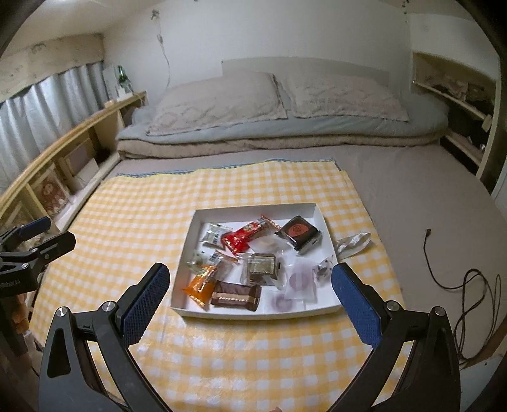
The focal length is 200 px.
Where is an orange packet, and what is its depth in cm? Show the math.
Pixel: (200, 285)
Endpoints: (195, 275), (213, 292)
Size in the image = sqrt((213 - 195)**2 + (292 - 275)**2) = 25 px
Actual size ~ 4.8 cm
Depth = focal length * actual size / size in the image = 200 * 4.8 / 25 = 38.4 cm
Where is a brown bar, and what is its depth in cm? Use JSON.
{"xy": [236, 296], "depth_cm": 35.1}
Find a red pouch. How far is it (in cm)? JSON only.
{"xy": [242, 238], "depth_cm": 44.3}
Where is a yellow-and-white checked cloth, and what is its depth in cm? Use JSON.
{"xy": [133, 203], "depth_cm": 62.1}
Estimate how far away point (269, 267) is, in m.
0.373
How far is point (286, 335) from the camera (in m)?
0.292
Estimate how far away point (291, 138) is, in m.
0.827
